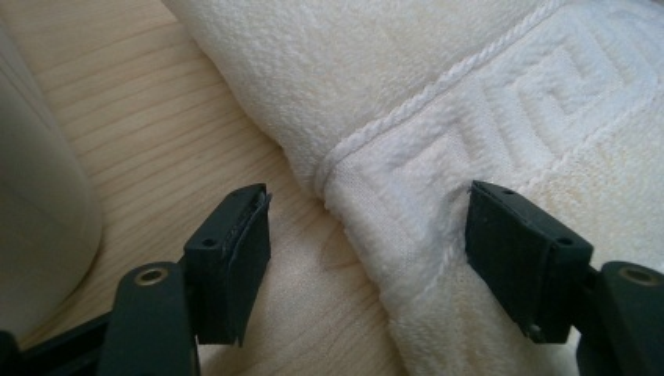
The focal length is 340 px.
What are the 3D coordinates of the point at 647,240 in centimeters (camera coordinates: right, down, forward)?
(10.0, 1.6, 10.7)

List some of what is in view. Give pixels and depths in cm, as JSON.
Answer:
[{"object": "towel", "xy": [470, 102], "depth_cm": 11.4}]

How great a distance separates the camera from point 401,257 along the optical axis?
87 mm

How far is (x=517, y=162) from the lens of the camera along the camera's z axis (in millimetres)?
111

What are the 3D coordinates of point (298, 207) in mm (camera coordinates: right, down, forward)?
(-12, 7, 119)

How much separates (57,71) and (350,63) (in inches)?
4.81

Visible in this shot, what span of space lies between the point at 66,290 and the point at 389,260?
0.089 metres

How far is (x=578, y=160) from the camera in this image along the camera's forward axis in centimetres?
11.6

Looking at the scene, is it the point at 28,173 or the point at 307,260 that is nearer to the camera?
the point at 28,173

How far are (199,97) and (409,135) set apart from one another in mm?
88

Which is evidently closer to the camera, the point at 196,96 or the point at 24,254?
the point at 24,254

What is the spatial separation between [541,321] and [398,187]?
4.5 centimetres

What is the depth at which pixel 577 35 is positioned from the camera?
0.470ft

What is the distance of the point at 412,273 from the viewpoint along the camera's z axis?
8.6cm

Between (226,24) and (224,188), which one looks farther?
(224,188)

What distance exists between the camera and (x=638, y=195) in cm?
11.5

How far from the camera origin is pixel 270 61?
0.096 metres

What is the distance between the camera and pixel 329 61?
0.324 feet
